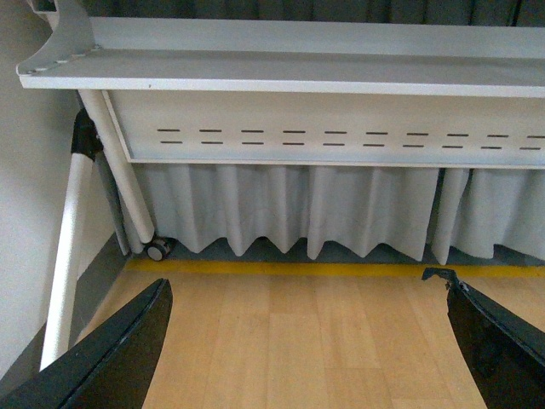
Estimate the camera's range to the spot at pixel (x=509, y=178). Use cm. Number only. 83.6
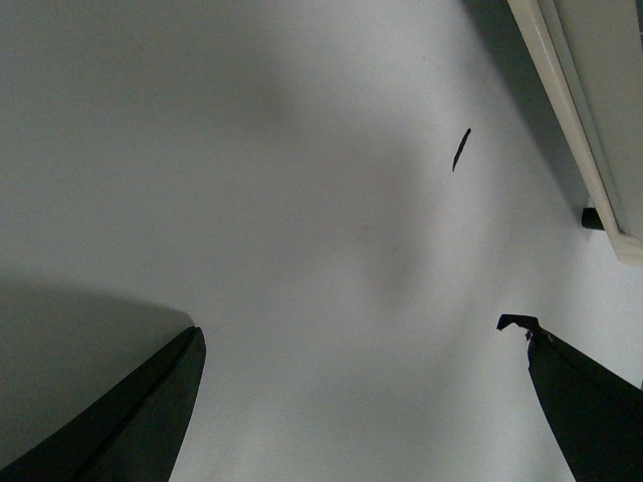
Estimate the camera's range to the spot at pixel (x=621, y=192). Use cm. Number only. 20.4
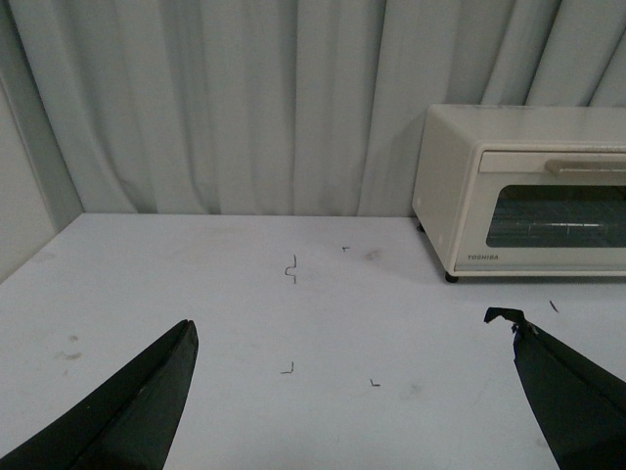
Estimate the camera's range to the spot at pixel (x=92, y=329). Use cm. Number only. 44.9
